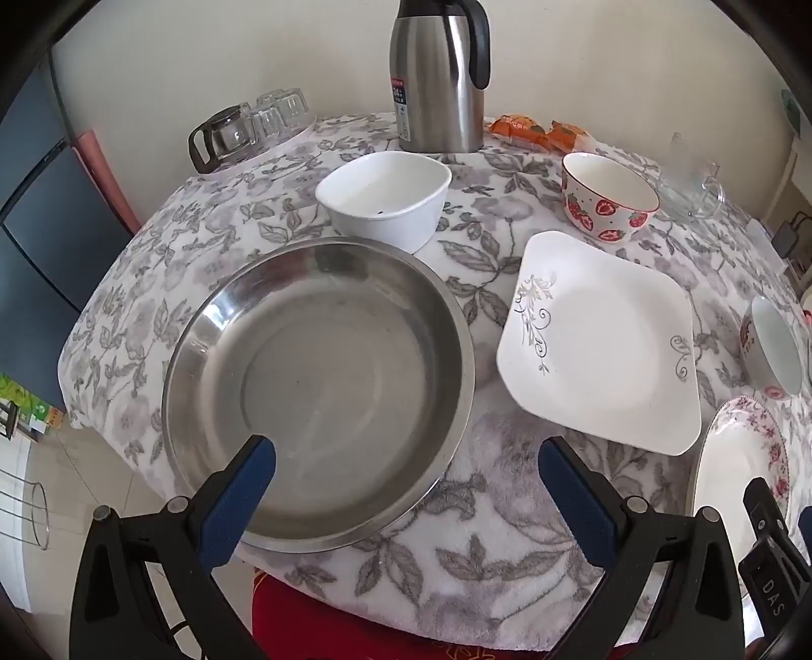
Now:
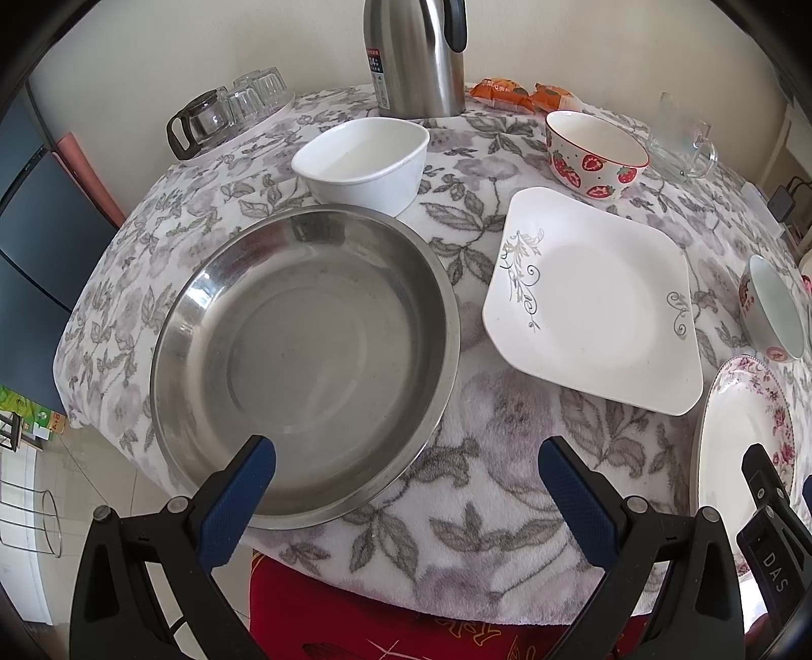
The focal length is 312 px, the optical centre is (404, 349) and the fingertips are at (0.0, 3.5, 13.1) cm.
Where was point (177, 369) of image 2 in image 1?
[189, 387]
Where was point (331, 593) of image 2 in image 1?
[334, 615]
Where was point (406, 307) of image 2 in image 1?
[421, 345]
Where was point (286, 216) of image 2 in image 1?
[308, 245]
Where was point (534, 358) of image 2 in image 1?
[542, 400]
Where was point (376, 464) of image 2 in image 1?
[388, 496]
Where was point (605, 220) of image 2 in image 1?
[614, 265]
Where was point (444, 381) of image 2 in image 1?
[458, 421]
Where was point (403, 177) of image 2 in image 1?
[424, 215]
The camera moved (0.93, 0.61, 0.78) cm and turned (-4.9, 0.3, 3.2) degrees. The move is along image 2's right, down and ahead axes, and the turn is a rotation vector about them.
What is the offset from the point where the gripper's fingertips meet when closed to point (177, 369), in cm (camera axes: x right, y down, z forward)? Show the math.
In image 1: (189, 387)
Lens distortion: too large to triangulate
Depth ≈ 20.2 cm
Right of the camera ≈ -18.3 cm
Down from the camera ≈ 1.7 cm
Offset = (right, down, depth) - fingertips = (-18.3, 1.7, 20.2) - (0.0, 3.5, 13.1) = (-18.3, -1.8, 7.1) cm
Between the fingers? no
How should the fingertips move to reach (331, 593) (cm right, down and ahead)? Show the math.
In image 1: (334, 615)
Lens distortion: too large to triangulate
Depth ≈ 14.5 cm
Right of the camera ≈ -4.6 cm
Down from the camera ≈ 15.1 cm
Offset = (right, down, depth) - fingertips = (-4.6, 15.1, 14.5) - (0.0, 3.5, 13.1) = (-4.6, 11.6, 1.4) cm
Between the fingers? no
